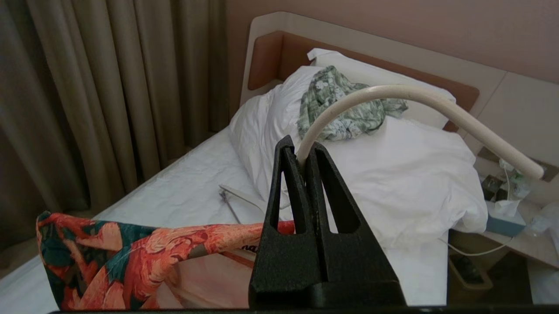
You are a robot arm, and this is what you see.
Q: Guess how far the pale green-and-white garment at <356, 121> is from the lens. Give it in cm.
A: ~98 cm
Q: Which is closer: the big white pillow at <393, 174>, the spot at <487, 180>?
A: the big white pillow at <393, 174>
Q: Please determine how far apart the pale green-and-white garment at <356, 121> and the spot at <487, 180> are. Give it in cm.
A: ~106 cm
